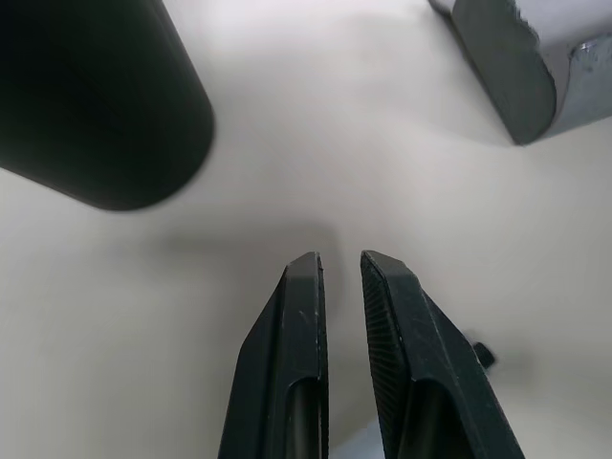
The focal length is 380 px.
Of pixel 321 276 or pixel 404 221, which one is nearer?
pixel 321 276

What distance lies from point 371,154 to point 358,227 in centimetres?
2.8

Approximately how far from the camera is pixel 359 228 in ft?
0.406

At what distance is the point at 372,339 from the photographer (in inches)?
3.16

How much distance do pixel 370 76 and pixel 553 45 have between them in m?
0.060

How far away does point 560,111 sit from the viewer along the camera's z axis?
0.111 m

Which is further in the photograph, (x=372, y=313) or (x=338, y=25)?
(x=338, y=25)

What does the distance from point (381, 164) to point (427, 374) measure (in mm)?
86

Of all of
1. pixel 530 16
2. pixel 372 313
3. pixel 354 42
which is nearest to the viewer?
pixel 372 313

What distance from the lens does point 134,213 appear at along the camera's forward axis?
0.137 m

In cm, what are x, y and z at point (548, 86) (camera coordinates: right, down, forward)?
(6.9, -4.1, 10.7)

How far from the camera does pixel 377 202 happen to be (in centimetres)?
12.7

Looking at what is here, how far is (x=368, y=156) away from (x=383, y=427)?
0.089 m

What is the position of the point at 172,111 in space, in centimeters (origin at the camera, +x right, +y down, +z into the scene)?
(-3.8, -3.5, 10.8)

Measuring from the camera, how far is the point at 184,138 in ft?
0.390

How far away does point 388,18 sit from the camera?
152 mm

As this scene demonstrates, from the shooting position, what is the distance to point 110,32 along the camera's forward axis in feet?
0.253

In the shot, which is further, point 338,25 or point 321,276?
point 338,25

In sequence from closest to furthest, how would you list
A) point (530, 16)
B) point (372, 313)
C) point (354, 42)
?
1. point (372, 313)
2. point (530, 16)
3. point (354, 42)

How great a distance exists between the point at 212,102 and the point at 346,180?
0.062 metres

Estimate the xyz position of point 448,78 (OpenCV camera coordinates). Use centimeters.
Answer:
(5.3, -5.7, 14.1)

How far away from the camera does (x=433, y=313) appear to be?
0.228ft
